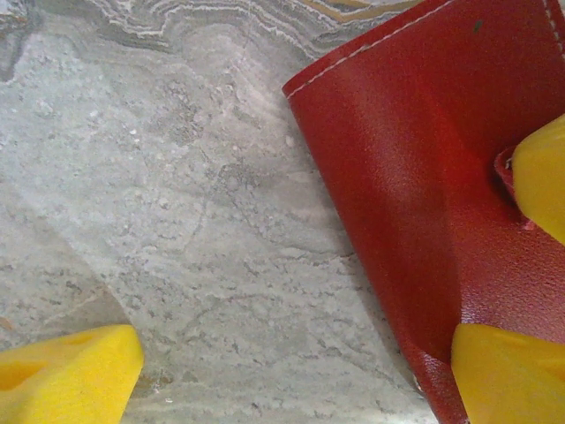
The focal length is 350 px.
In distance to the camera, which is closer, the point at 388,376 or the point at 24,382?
the point at 24,382

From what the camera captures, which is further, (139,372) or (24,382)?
(139,372)

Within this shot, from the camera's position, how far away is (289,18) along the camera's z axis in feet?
0.303

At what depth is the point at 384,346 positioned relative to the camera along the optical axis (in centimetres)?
10.1

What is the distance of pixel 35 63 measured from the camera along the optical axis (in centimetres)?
8.6

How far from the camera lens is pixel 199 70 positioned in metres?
0.091

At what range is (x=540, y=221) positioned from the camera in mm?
75

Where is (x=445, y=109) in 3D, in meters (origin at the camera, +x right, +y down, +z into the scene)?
(0.039, -0.026, 0.086)

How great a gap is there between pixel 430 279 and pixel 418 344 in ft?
0.060

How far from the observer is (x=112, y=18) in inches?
3.45

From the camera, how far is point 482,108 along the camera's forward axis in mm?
86

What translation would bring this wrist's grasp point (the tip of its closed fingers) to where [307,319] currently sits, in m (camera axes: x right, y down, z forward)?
(0.005, -0.005, 0.005)

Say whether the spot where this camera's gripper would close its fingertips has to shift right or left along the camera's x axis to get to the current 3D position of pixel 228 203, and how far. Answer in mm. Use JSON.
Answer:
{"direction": "left", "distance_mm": 17}

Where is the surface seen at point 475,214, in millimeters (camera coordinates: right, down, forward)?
(48, 0, 88)

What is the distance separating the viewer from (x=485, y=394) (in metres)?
0.078

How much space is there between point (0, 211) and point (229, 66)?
70 millimetres

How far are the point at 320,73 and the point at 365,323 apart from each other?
0.226 feet

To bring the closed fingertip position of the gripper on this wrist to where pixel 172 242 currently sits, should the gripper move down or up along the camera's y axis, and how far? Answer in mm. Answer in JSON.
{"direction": "up", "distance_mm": 27}

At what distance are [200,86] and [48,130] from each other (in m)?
0.040

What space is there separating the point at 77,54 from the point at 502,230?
0.118 metres

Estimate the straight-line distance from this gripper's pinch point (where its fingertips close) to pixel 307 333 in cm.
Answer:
0.7

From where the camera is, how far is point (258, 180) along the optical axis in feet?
0.308

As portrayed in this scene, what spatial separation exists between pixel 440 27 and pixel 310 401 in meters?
0.105

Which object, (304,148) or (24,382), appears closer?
(24,382)

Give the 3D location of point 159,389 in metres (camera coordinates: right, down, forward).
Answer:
(-0.035, 0.049, 0.094)
